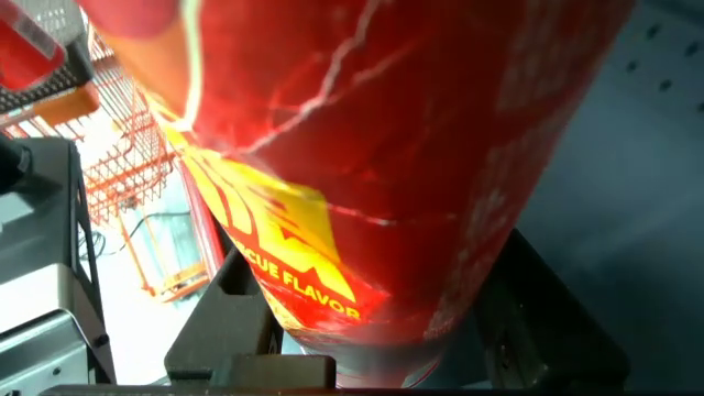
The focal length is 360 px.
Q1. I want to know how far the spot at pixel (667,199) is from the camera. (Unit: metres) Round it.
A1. 0.23 m

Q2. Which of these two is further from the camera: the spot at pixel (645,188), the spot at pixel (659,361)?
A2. the spot at pixel (645,188)

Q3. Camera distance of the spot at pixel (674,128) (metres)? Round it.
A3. 0.23 m

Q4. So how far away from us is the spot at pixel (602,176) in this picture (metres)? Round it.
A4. 0.24 m

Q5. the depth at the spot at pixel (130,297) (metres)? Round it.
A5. 1.21 m

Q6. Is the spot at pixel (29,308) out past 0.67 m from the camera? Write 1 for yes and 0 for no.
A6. 0

